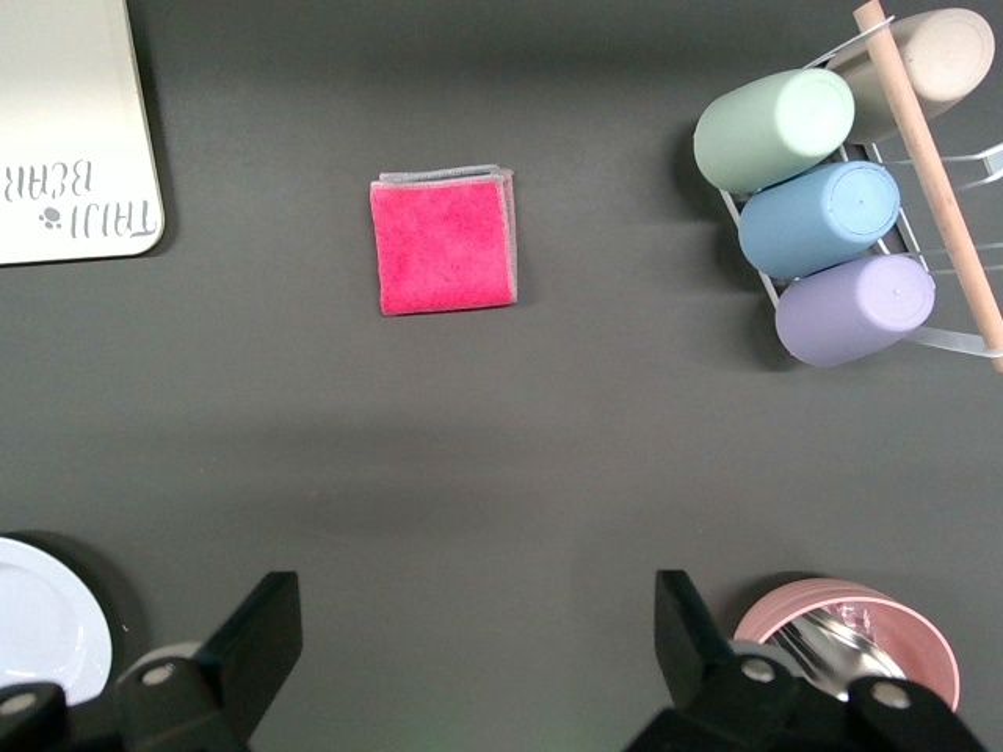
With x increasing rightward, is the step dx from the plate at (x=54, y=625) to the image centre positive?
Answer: yes
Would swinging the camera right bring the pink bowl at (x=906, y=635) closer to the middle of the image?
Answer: yes
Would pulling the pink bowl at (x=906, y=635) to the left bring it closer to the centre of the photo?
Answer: yes
